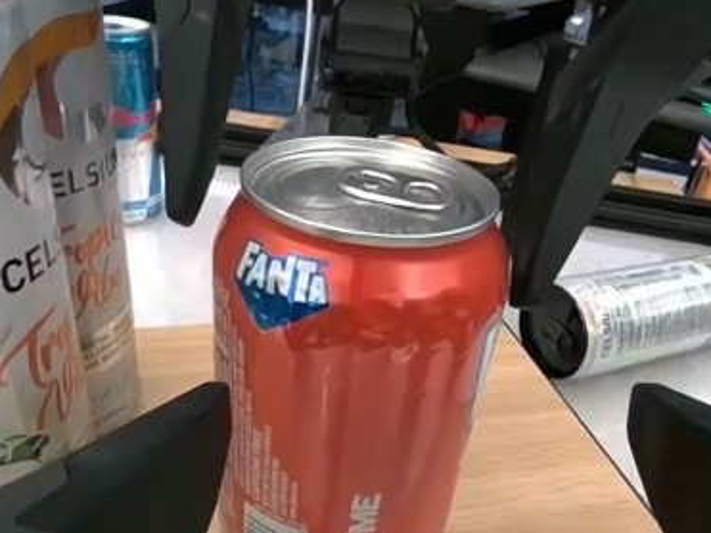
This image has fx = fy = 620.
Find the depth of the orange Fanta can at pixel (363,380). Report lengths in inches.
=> The orange Fanta can at pixel (363,380) has a depth from the camera of 4.4 inches.
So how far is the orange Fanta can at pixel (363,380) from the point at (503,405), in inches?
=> The distance from the orange Fanta can at pixel (363,380) to the point at (503,405) is 6.3 inches.
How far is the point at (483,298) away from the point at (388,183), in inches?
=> The distance of the point at (483,298) from the point at (388,183) is about 1.2 inches.
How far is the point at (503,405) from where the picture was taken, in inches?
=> The scene depth at the point at (503,405) is 10.0 inches.
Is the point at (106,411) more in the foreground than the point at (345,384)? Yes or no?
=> No
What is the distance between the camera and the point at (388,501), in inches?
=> The point at (388,501) sits 5.1 inches from the camera.
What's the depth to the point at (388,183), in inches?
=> Relative to the camera, the point at (388,183) sits at a depth of 5.0 inches.
